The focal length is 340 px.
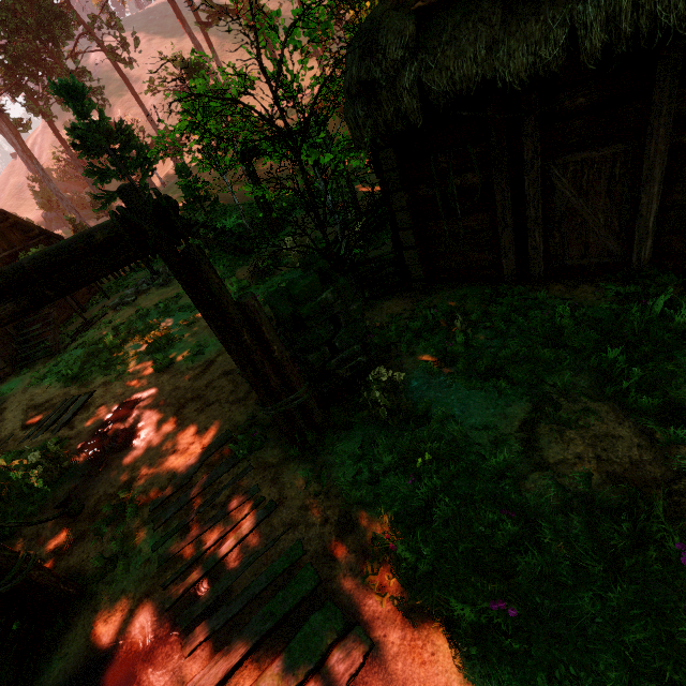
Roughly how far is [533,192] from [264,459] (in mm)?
5819

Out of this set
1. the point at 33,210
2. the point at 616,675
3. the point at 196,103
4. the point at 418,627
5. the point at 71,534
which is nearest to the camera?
the point at 616,675

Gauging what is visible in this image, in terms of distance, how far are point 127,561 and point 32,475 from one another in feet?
10.3

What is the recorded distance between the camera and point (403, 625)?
9.80 ft

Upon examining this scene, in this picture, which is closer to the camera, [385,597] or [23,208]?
[385,597]

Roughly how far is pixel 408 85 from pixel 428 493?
208 inches

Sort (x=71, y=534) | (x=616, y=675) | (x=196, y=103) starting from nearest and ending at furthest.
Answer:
(x=616, y=675)
(x=71, y=534)
(x=196, y=103)

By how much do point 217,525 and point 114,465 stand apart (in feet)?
10.2

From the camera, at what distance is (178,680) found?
10.6 ft

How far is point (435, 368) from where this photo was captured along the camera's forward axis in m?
5.11

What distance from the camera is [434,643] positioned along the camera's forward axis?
9.21 ft

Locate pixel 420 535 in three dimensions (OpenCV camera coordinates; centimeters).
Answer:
(73, 182, 324)

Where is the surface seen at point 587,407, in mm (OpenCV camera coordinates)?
(2736, 724, 3832)

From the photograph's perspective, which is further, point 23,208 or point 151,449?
point 23,208

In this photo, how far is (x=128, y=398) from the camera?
8.10 m

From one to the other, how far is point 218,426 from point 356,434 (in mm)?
2779

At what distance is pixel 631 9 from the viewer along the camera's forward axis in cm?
340

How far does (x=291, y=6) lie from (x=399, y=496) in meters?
85.4

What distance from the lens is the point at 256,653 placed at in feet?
10.5

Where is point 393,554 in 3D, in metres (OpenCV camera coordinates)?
(0.48, 2.01, 3.26)

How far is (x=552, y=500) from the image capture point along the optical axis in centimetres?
325

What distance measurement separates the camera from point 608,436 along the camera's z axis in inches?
140

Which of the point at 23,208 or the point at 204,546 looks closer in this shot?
the point at 204,546
